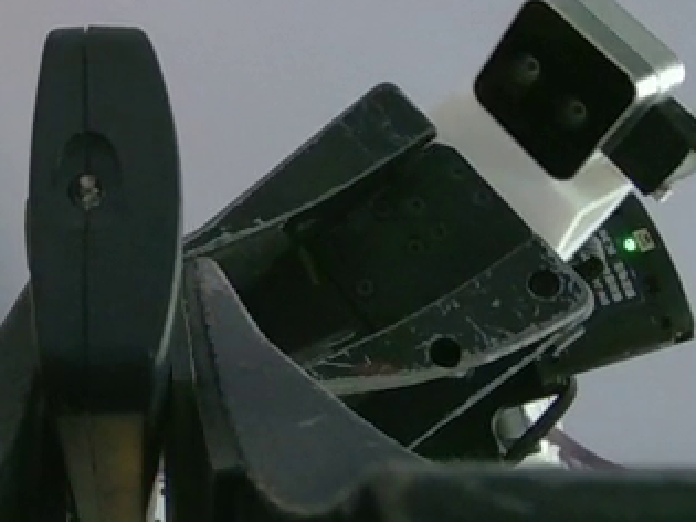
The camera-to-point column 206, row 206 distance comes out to 34.3 in.
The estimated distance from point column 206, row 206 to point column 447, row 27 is 10.4 in.
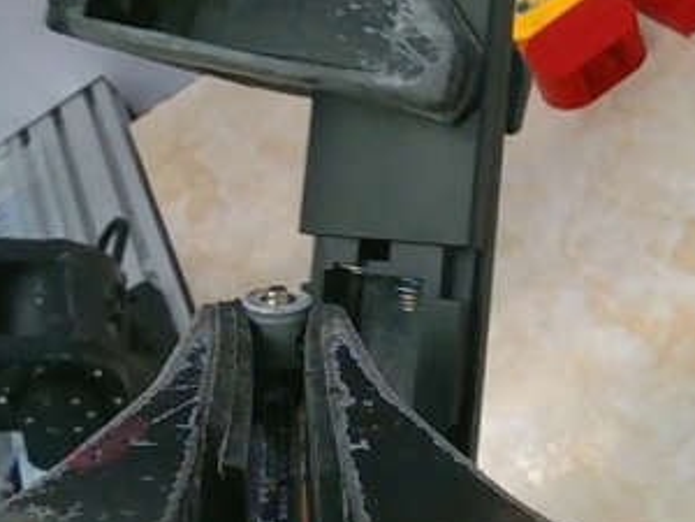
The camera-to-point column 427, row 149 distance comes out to 6.8 in.
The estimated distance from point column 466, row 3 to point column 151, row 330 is 17.7 in.
